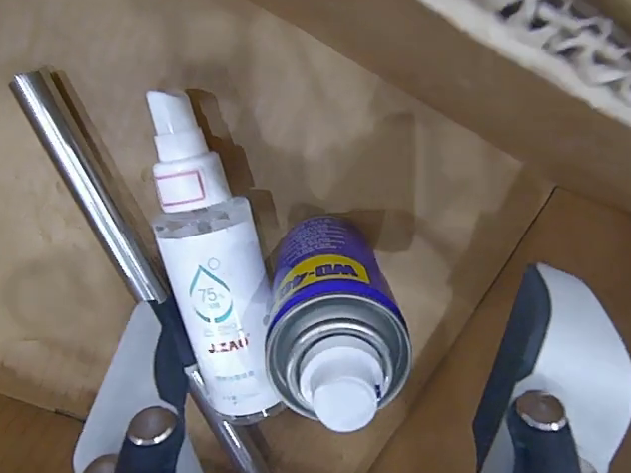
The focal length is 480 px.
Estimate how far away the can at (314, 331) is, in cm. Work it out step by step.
True size ≈ 4.4 cm
Edge pixels: (265, 354), (393, 297)
Size in the image = √((393 − 265)² + (354 − 297)²) = 140 px
Depth = focal length × true size ÷ size in the image = 480 × 4.4 ÷ 140 = 15.1 cm
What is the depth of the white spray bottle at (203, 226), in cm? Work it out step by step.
True size ≈ 14.1 cm
Edge pixels: (171, 94), (252, 421)
Size in the image = √((252 − 171)² + (421 − 94)²) = 337 px
Depth = focal length × true size ÷ size in the image = 480 × 14.1 ÷ 337 = 20.1 cm
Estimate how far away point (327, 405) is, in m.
0.134
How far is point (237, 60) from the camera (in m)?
0.193
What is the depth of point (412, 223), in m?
0.229
